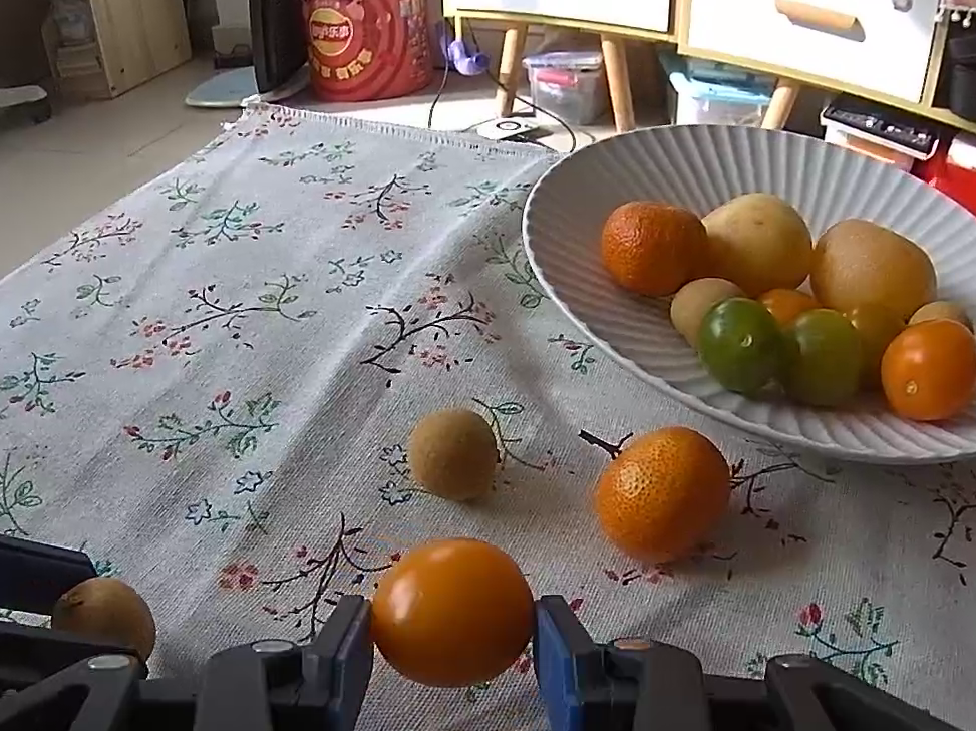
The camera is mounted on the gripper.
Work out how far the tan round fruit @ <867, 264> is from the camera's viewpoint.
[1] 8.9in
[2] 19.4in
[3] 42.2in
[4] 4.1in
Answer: [1]
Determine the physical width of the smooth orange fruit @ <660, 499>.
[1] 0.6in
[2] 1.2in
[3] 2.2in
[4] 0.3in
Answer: [2]
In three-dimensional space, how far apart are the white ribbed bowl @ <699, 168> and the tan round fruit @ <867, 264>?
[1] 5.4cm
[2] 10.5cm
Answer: [2]
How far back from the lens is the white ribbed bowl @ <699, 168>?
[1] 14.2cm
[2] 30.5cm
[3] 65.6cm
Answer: [2]
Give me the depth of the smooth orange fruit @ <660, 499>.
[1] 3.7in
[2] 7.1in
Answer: [2]
